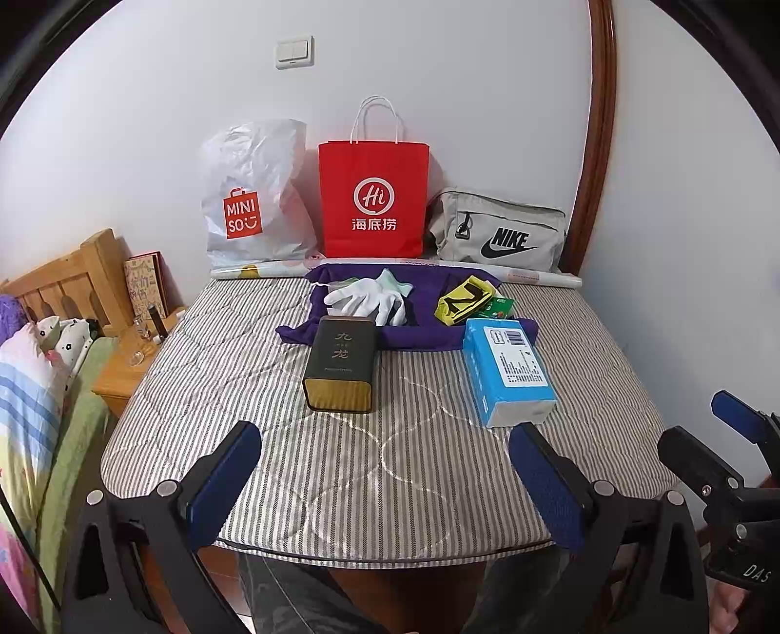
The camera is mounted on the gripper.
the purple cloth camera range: 0.443 meters
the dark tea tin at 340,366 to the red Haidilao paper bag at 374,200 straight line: 0.405 meters
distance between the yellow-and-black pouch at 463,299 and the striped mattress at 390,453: 0.293 meters
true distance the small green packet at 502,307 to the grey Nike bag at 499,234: 0.244 meters
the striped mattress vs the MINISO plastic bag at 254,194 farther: The MINISO plastic bag
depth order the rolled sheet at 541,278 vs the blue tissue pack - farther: The rolled sheet
